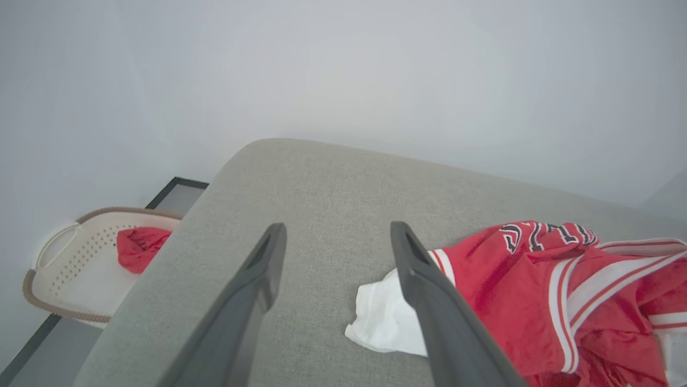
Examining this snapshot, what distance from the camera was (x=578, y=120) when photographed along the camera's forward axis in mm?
562

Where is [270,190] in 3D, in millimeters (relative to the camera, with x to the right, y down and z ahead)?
(-114, -22, 394)

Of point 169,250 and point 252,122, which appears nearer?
point 169,250

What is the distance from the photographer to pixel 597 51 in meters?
0.47

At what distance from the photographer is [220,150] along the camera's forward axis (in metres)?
0.76

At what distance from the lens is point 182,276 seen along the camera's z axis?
0.954 ft

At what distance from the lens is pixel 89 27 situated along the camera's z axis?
48.9cm

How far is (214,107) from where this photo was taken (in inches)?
26.23

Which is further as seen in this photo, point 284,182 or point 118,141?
point 118,141

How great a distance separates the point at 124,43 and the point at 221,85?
0.761 feet

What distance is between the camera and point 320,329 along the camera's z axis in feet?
0.84

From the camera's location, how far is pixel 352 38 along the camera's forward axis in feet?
1.70

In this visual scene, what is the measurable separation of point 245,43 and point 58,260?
60.0 cm

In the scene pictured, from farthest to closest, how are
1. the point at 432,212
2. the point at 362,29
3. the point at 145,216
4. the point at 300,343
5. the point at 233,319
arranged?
the point at 145,216 → the point at 362,29 → the point at 432,212 → the point at 300,343 → the point at 233,319

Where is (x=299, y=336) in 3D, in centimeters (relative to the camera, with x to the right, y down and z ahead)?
(-4.5, 12.7, 25.2)

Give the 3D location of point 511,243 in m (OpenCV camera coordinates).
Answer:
(0.188, 0.044, 0.296)

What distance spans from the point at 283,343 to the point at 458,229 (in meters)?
0.26

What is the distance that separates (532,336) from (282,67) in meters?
0.62

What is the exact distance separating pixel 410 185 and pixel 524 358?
10.74 inches

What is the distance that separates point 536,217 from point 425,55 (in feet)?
1.20

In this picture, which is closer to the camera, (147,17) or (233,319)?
(233,319)

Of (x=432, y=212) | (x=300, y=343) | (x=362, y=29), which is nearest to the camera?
(x=300, y=343)

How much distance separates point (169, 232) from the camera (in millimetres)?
612
